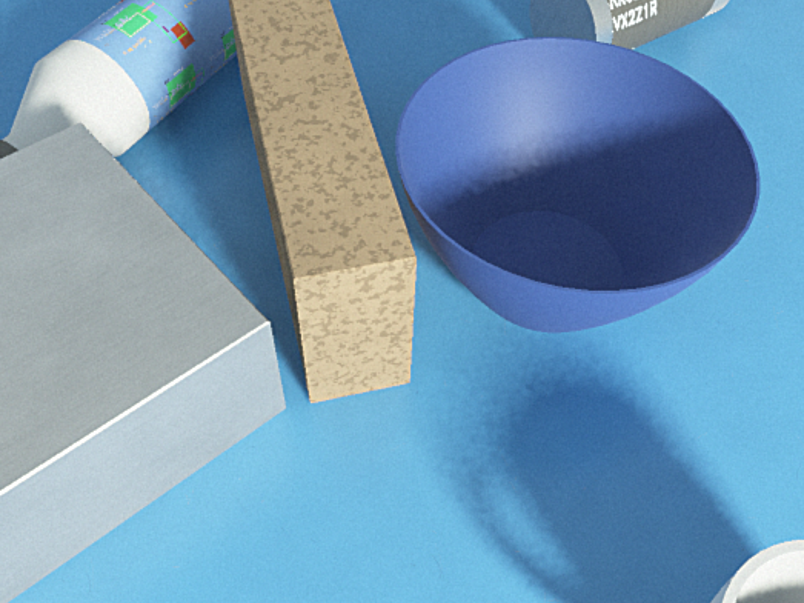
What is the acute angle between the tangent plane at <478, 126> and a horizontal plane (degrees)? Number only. 65
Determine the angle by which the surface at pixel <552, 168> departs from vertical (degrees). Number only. 31
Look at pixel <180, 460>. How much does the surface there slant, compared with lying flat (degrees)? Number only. 90
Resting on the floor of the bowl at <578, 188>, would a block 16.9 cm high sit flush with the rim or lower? nope
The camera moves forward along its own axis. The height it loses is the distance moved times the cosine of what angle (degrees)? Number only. 37
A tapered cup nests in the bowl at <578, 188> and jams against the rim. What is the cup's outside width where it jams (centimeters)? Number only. 17.8
